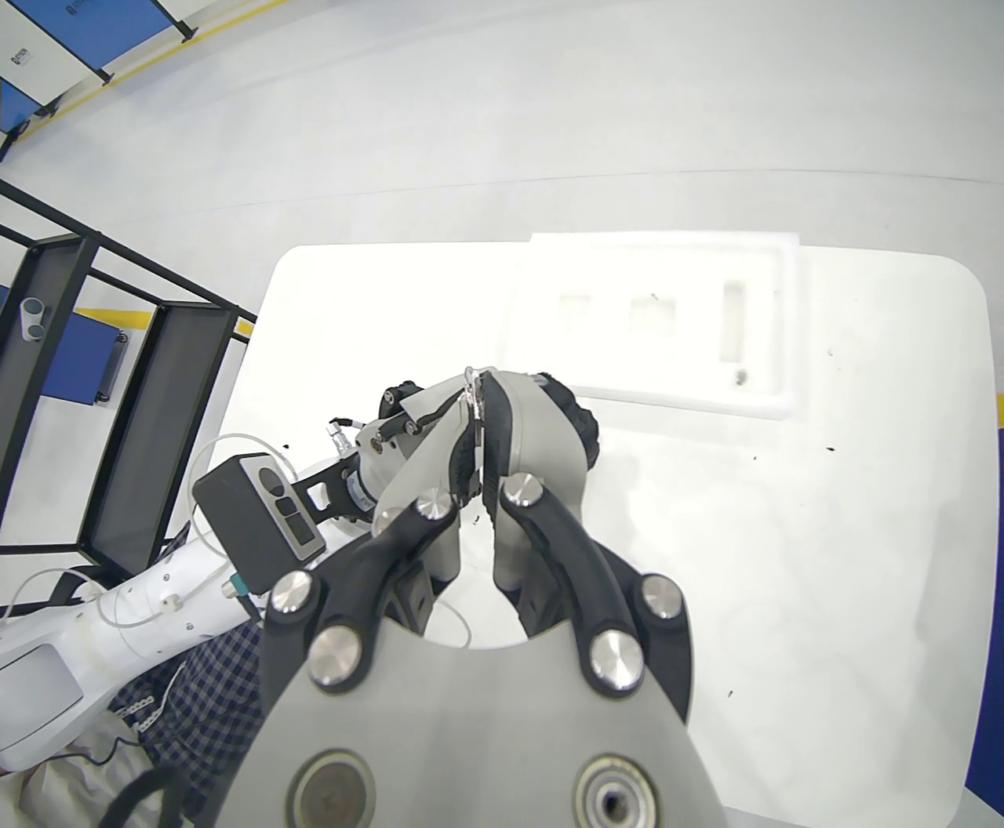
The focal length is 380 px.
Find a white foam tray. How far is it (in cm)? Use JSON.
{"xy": [769, 328], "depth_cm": 39.0}
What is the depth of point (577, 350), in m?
0.448
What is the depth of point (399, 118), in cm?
167.6
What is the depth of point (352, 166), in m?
1.686
